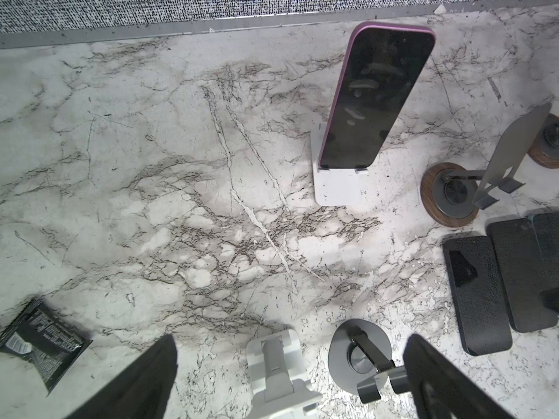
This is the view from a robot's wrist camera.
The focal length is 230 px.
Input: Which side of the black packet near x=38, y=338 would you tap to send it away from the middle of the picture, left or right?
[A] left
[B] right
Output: [B] right
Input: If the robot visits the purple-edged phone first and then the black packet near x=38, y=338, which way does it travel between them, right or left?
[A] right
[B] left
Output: [B] left
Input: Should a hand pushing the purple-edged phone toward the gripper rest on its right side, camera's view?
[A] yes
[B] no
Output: [A] yes
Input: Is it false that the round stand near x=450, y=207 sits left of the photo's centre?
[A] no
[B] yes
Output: [B] yes
